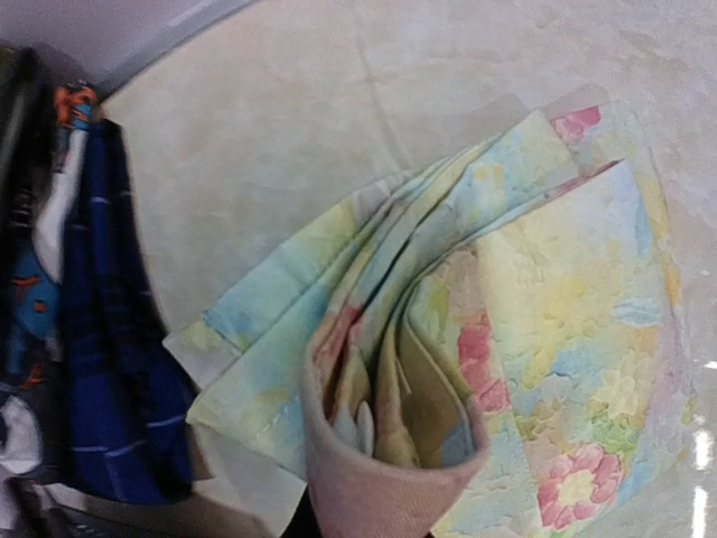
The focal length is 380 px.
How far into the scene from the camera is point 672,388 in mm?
155

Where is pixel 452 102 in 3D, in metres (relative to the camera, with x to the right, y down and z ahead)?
(0.048, -0.080, 0.176)

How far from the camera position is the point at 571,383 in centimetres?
15.8

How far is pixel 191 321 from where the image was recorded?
205mm

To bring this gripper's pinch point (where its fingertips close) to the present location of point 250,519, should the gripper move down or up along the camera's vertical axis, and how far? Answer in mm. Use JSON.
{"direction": "down", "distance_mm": 115}

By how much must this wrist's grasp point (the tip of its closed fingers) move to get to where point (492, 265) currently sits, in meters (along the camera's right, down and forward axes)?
(0.059, -0.052, 0.067)

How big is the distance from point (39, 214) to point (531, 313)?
0.25 meters

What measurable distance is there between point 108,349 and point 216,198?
4.04 inches

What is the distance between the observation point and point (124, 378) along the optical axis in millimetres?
174

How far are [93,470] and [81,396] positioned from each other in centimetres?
5.3

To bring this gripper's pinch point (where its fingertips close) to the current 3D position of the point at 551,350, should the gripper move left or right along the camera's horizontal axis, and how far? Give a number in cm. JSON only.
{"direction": "right", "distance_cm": 9.1}

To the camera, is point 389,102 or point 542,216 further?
point 389,102

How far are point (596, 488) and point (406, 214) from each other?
184 mm

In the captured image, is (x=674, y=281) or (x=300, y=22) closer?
(x=674, y=281)

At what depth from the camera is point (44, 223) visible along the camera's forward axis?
15.5cm

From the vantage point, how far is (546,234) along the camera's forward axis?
161 mm

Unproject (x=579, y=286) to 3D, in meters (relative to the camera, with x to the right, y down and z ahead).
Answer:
(0.106, 0.011, 0.159)

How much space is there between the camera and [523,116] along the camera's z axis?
17.0 centimetres

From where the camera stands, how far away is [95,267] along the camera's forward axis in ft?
0.57

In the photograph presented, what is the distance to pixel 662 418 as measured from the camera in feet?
0.51

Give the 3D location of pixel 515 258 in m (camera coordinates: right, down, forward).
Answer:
(0.072, -0.002, 0.161)

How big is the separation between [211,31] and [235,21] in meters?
0.02

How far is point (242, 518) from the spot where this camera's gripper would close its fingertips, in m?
0.18

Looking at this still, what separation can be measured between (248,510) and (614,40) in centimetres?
36.2

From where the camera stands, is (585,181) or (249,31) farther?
(249,31)
